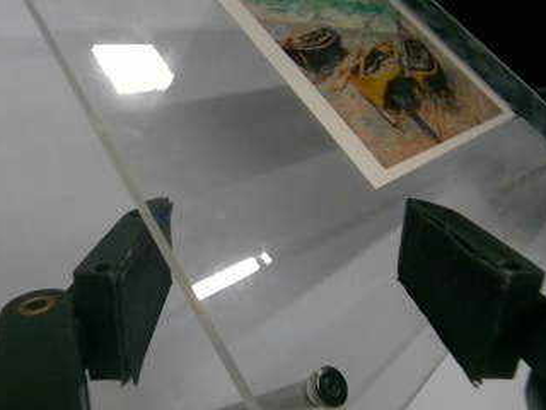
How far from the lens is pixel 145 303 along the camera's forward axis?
0.080 meters

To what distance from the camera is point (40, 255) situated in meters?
0.139

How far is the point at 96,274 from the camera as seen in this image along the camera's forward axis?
0.213 feet

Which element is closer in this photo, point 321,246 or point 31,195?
point 31,195

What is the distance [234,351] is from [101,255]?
0.101 meters

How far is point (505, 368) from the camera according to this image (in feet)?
0.253

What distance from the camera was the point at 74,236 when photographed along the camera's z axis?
0.149 m

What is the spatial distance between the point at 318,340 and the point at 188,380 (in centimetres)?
6.6

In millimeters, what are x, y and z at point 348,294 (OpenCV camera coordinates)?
(40, 48, 203)

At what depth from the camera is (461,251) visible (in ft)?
0.270

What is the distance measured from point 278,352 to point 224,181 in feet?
0.299

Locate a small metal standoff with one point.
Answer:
(326, 386)

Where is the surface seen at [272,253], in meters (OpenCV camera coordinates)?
(-0.001, 0.025, 0.193)

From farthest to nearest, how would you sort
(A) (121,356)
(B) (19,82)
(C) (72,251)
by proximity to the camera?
1. (B) (19,82)
2. (C) (72,251)
3. (A) (121,356)

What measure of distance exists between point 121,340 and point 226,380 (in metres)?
0.092

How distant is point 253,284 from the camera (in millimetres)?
179

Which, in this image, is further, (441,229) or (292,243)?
(292,243)

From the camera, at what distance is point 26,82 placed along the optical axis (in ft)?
0.584
